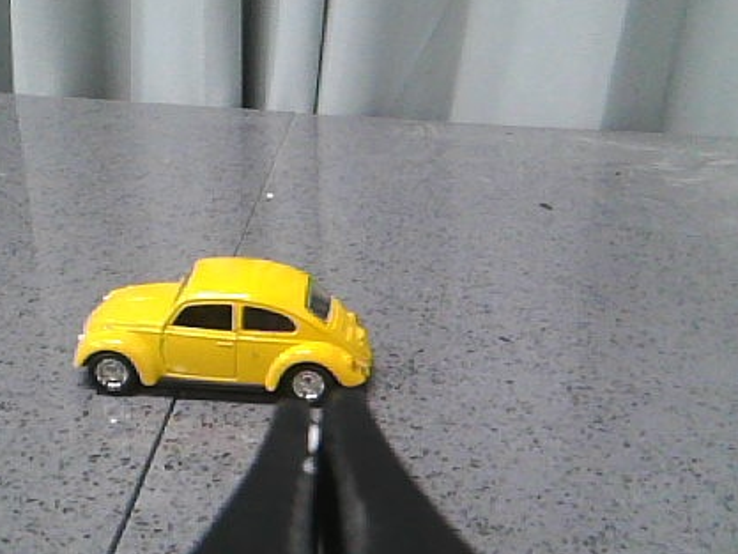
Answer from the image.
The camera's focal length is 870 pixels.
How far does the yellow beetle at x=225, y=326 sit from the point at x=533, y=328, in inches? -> Approximately 5.4in
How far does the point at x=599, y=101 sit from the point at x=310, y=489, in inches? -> Approximately 25.2in
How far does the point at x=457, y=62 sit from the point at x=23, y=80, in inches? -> Approximately 13.8in
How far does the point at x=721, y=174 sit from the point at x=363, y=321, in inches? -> Approximately 13.5in
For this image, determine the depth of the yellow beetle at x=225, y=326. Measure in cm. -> Approximately 29.9cm
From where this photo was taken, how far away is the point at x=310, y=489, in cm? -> Approximately 8.9cm
